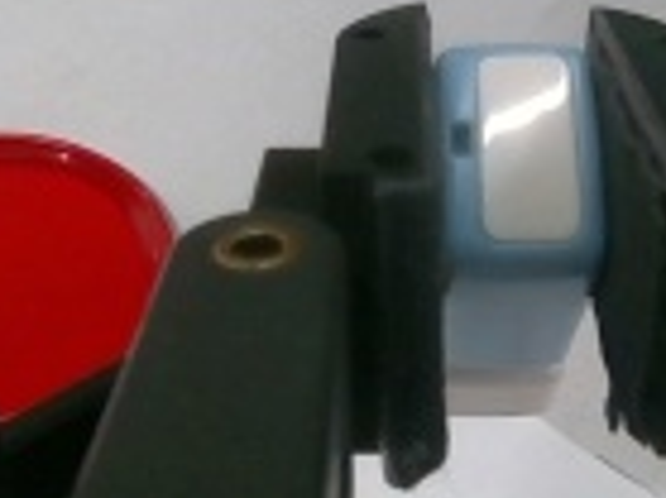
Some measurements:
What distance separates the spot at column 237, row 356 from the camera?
6.9 cm
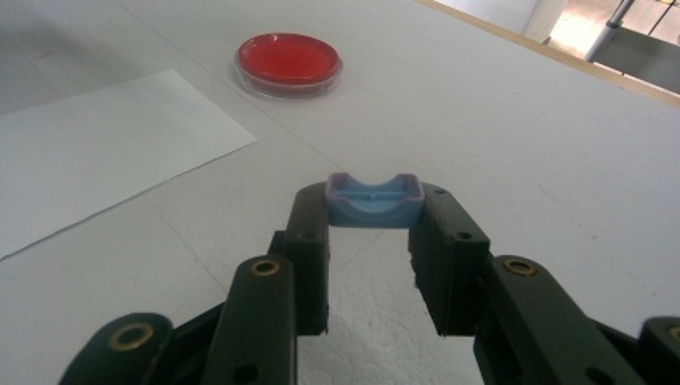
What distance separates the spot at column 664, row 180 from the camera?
23.4 cm
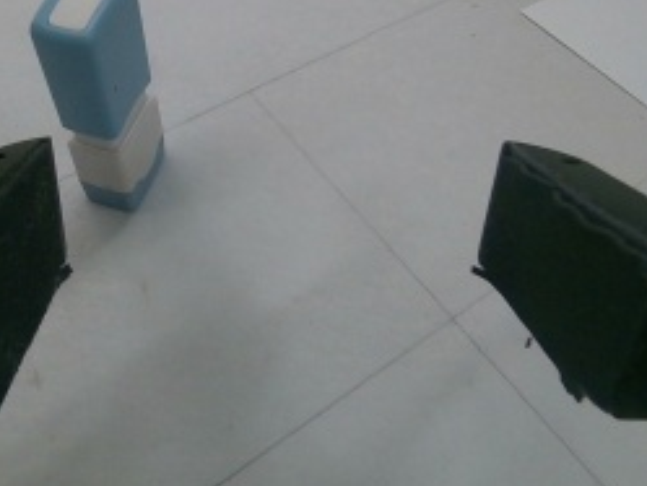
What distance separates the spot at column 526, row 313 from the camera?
9.9 cm
